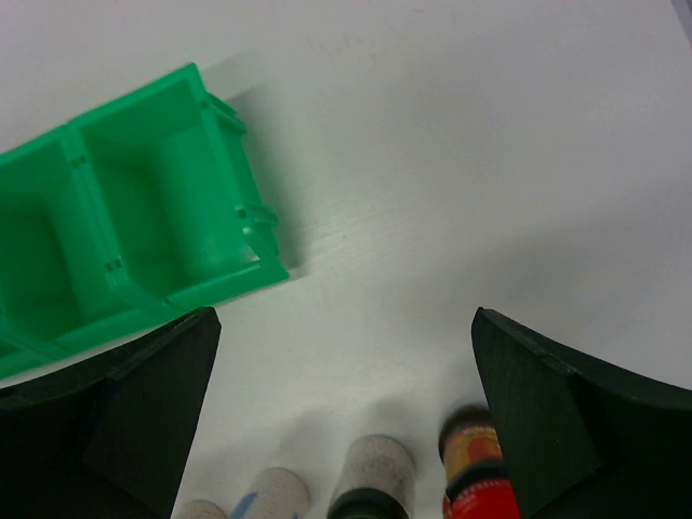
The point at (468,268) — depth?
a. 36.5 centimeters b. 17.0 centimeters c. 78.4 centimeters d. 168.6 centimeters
a.
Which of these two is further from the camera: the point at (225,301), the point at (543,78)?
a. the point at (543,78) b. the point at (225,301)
b.
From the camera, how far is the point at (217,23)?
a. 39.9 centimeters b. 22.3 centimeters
a.
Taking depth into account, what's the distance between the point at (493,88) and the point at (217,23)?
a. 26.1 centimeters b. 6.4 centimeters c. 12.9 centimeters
a.
